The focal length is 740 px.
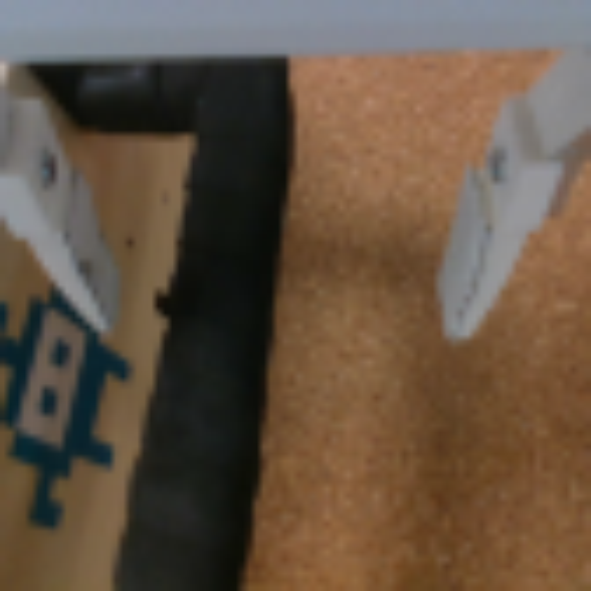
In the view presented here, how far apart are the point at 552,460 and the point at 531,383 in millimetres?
33

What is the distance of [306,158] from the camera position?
391mm

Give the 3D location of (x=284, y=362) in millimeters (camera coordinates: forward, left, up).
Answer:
(350, 8, -31)

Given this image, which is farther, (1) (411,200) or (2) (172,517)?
(1) (411,200)

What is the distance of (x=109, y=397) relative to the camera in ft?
0.893

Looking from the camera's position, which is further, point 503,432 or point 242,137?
point 503,432

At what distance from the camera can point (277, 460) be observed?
1.092ft

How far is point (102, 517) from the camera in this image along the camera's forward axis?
10.42 inches

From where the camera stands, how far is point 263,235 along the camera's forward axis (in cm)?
21.0

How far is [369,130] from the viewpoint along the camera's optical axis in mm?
388

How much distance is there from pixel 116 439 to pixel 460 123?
0.228 meters

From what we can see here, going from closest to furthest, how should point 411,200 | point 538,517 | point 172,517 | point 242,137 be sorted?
point 172,517 < point 242,137 < point 538,517 < point 411,200

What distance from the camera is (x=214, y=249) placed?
20.3 centimetres

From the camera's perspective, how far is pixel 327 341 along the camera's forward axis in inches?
13.71

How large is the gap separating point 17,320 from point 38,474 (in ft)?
0.164

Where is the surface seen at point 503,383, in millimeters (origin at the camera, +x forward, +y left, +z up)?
(320, -86, -38)

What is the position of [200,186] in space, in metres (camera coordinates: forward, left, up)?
(0.212, 0.029, 0.032)

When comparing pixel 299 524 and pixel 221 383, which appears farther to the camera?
pixel 299 524

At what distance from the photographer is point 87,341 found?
262mm

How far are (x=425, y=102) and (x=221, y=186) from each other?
0.207 m

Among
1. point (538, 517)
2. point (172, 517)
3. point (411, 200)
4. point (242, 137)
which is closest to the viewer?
point (172, 517)

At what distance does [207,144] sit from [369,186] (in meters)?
0.170

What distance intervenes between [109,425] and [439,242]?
17.5 cm
